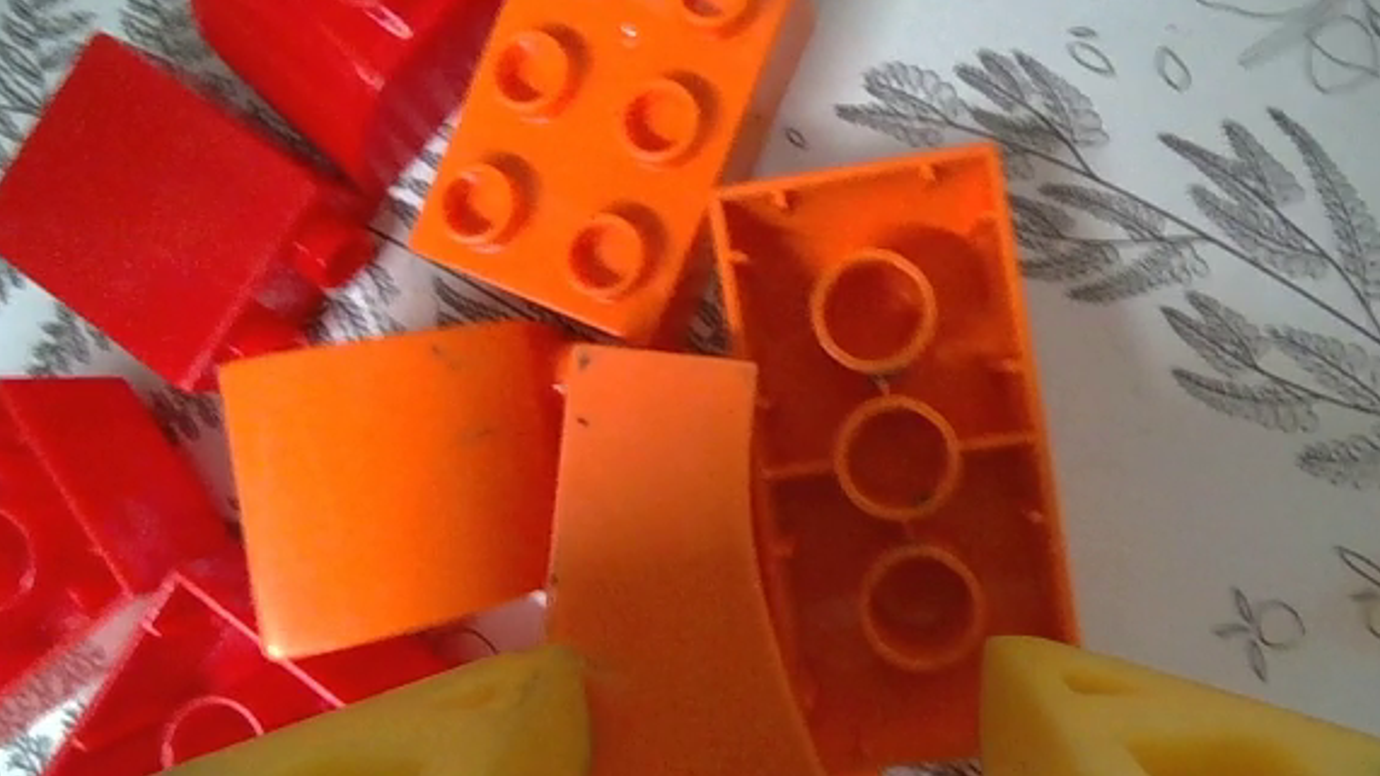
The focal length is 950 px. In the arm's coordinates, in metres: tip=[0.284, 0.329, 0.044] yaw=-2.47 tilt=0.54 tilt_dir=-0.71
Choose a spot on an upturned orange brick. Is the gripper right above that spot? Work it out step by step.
Upturned orange brick: pixel (895, 436)
Going straight down, the gripper lands at: (780, 685)
Gap right in the picture: about 0.011 m
Gap up in the picture: about 0.024 m
Picture right, in the arm's axes = (cos(yaw), sin(yaw)) = (cos(-2.47), sin(-2.47)) = (-0.783, -0.622)
Picture up, in the arm's axes = (-sin(yaw), cos(yaw)) = (0.622, -0.783)
Move = gap right * picture right + gap up * picture up = 0.011 * (-0.783, -0.622) + 0.024 * (0.622, -0.783) = (0.006, -0.026) m
Goal = tip + move = (0.284, 0.329) + (0.006, -0.026) = (0.290, 0.303) m
Distance to move = sqrt(0.006^2 + (-0.026)^2) = 0.027 m
Lined up (within 0.02 m)? 0.027 >= 0.02, so no
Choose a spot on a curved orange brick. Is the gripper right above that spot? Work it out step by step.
Curved orange brick: pixel (677, 641)
Going straight down, the gripper lands at: (780, 685)
Gap right in the picture: about -0.010 m
Gap up in the picture: about 0.004 m
Picture right, in the arm's axes = (cos(yaw), sin(yaw)) = (cos(-2.47), sin(-2.47)) = (-0.783, -0.622)
Picture up, in the arm's axes = (-sin(yaw), cos(yaw)) = (0.622, -0.783)
Move = gap right * picture right + gap up * picture up = -0.010 * (-0.783, -0.622) + 0.004 * (0.622, -0.783) = (0.010, 0.003) m
Goal = tip + move = (0.284, 0.329) + (0.010, 0.003) = (0.294, 0.332) m
Distance to move = sqrt(0.010^2 + 0.003^2) = 0.010 m
Lined up (within 0.02 m)? 0.010 < 0.02, so yes
